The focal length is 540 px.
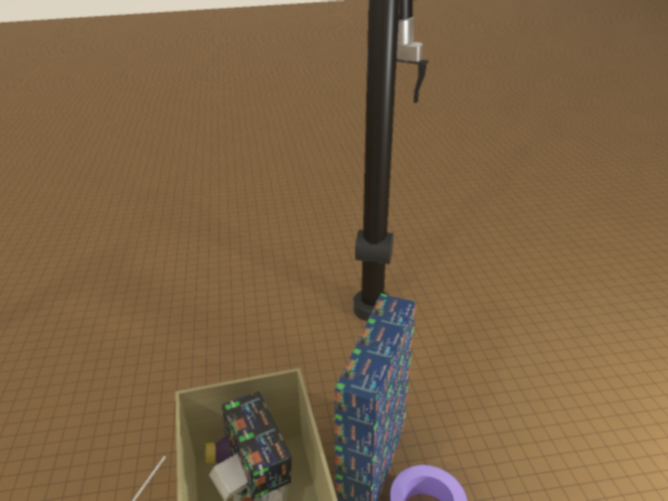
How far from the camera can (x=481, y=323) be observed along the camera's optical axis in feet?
4.00

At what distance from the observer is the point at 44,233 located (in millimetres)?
1559

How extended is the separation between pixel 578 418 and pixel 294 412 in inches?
20.40

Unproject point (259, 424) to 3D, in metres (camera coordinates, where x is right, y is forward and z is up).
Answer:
(-0.108, 0.785, -0.255)

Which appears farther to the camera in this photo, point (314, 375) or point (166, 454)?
point (314, 375)

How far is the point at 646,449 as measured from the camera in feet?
3.12

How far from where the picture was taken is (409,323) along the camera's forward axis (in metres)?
0.81

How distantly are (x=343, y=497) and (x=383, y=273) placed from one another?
49.4cm

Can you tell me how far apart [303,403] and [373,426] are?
18.3 cm

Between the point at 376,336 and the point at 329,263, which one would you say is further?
the point at 329,263

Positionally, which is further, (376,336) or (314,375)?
(314,375)

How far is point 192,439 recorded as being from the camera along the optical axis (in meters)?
0.90

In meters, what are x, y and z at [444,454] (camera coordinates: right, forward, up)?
(0.191, 0.942, -0.353)

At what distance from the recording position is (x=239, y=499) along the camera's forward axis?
822 mm

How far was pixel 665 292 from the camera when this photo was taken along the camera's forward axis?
1307 mm

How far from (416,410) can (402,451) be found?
9.7cm

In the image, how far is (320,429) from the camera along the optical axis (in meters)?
0.98
